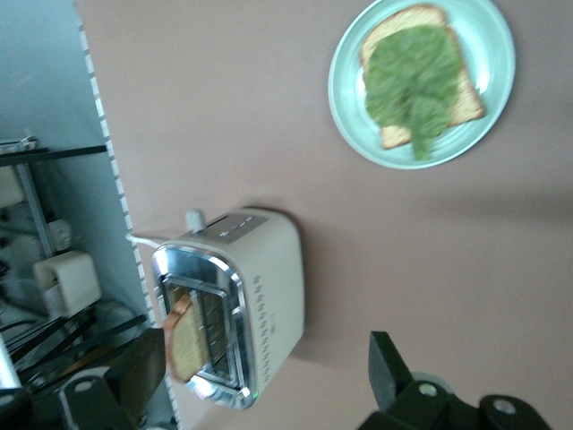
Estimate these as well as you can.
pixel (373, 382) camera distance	143 millimeters
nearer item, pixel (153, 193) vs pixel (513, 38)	pixel (513, 38)
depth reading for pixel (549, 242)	406 millimeters
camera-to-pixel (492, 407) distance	96 millimeters
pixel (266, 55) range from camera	493 millimeters
